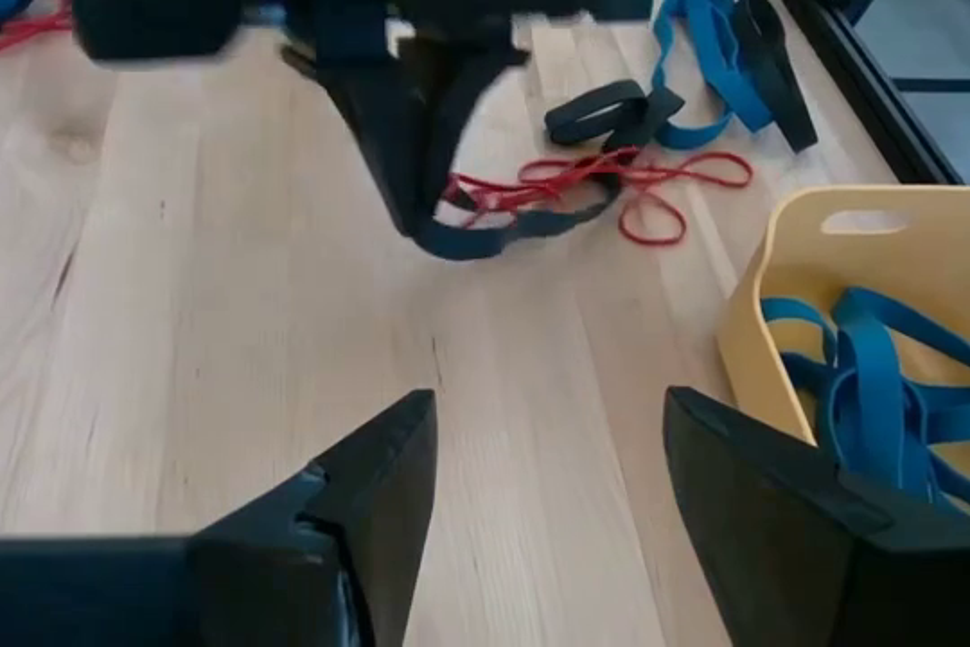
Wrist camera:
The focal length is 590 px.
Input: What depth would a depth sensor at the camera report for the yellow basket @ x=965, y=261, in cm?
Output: about 27.5 cm
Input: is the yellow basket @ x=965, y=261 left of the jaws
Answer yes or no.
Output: no
